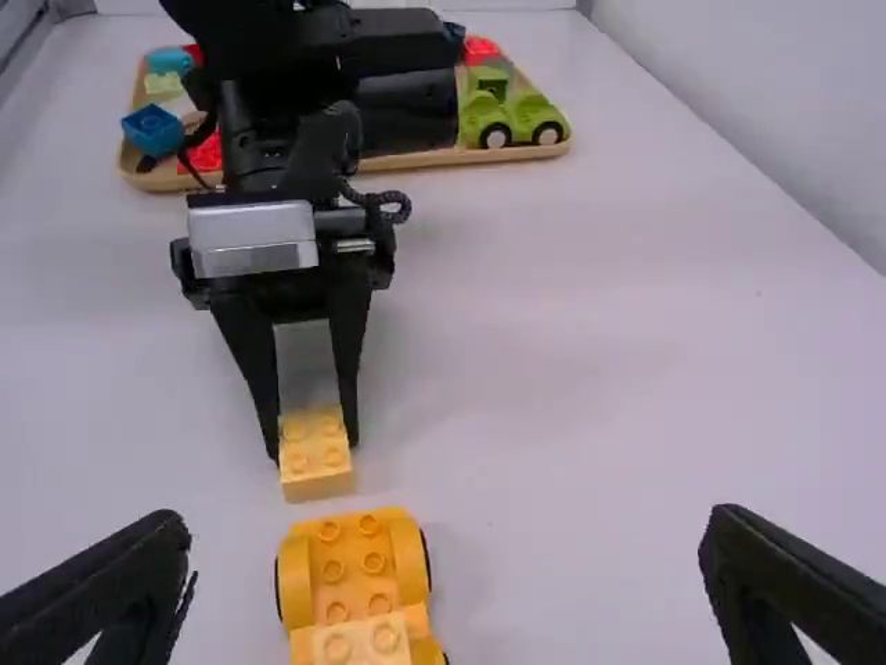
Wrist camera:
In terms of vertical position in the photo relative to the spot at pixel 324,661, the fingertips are further up.
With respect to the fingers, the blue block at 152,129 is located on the left.
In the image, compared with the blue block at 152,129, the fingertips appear lower.
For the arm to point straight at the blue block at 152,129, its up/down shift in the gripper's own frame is 3.7 cm up.
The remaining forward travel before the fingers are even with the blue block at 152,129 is 37.5 cm.
